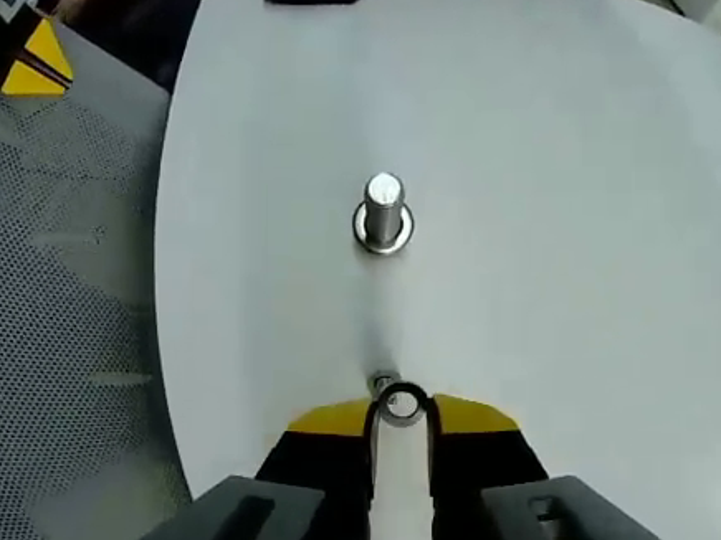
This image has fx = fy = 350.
The camera depth at the white table @ 582,182 is two hundred twenty-four millimetres.
In camera coordinates, pixel 255,187 has a depth of two hundred thirty millimetres.
The photo places pixel 649,388 at a depth of one hundred eighty-six millimetres.
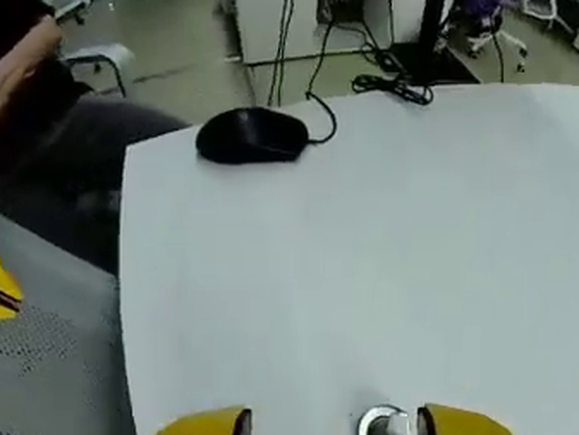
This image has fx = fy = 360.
The camera depth at pixel 203,23 is two thousand five hundred thirty-four millimetres.
In camera coordinates, pixel 351,263 has a depth of two hundred eighty-one millimetres.
The photo places pixel 277,184 at a depth of three hundred thirty-five millimetres.
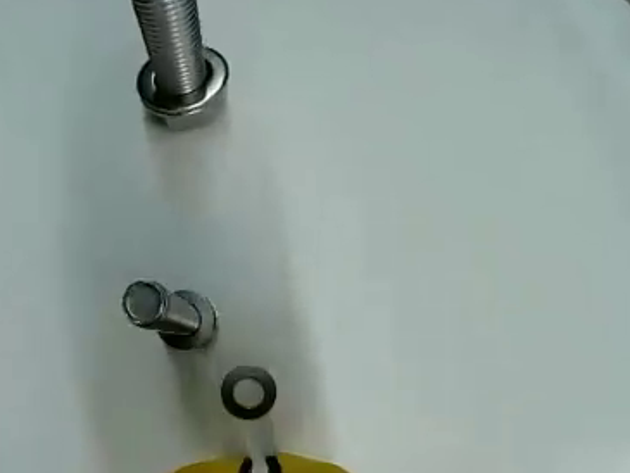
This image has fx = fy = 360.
The camera depth at the washer @ 249,392 is one hundred fifteen millimetres.
In camera coordinates, the small stud @ 168,313 has a depth of sixty-five millimetres.
The photo places pixel 201,240 at a depth of one hundred twenty-seven millimetres.
